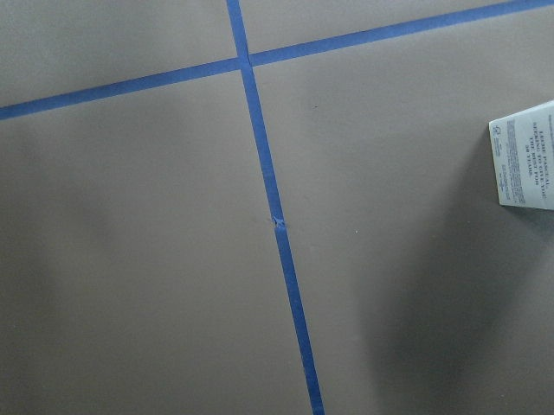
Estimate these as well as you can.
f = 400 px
Q: How far back from the lens is the spot at pixel (222, 205) (m)?
A: Depth: 0.333 m.
Q: The spot at pixel (503, 400) — depth (m)?
A: 0.347 m.
Q: What distance separates the spot at pixel (263, 113) from the camera (m)?
A: 0.328 m or so.
